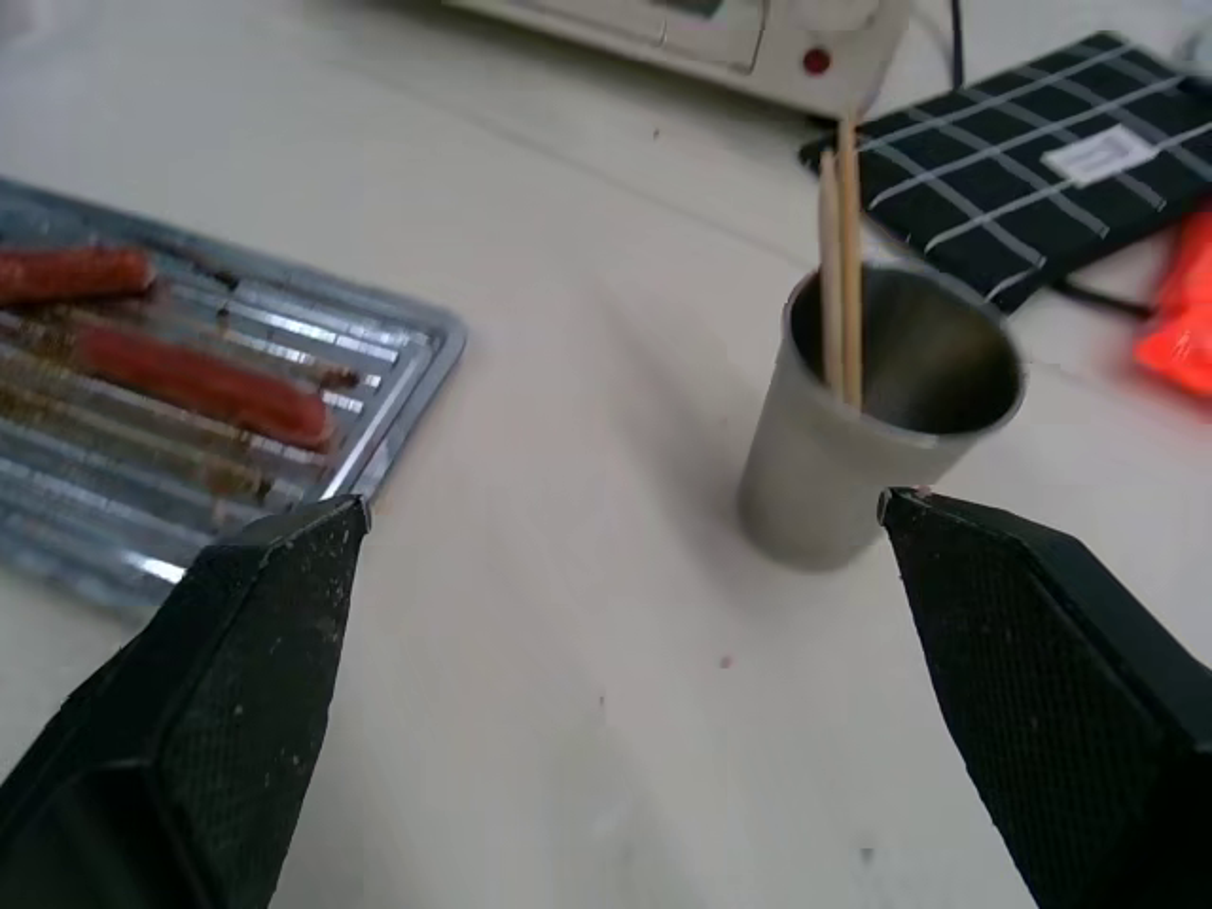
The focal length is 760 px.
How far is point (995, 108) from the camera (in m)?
0.40
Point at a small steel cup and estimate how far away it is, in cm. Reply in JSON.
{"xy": [944, 379], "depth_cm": 22.0}
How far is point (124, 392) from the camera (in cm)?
26.9
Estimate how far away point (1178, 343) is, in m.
0.30
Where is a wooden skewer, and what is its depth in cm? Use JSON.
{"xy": [826, 203], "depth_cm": 19.1}
